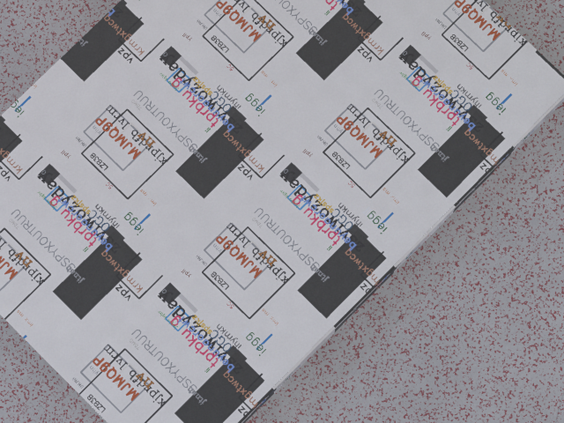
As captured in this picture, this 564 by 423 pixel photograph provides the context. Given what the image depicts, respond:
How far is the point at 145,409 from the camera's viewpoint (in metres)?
0.817

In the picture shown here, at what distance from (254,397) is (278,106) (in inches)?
4.63

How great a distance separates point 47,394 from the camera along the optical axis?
834mm

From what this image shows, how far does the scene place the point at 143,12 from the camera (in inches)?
33.35

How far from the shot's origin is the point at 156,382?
81.9cm

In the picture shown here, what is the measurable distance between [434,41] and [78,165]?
0.151m

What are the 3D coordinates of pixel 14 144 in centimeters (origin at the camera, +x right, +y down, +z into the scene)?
(-10.7, -2.7, 83.7)

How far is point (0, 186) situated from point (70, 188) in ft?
0.092

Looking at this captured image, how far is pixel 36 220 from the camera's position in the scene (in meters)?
0.831

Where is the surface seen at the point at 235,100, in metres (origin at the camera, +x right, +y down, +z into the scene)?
(-0.019, -0.045, 0.840)

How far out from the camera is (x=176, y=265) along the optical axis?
82.8 cm

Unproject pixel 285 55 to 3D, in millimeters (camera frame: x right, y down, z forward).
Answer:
(2, -63, 844)

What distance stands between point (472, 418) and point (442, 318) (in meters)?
0.042

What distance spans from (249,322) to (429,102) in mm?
115

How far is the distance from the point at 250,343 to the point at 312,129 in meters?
0.089

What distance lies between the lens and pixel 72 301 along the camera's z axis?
0.825m

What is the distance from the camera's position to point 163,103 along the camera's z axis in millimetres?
840

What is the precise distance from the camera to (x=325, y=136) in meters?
0.838
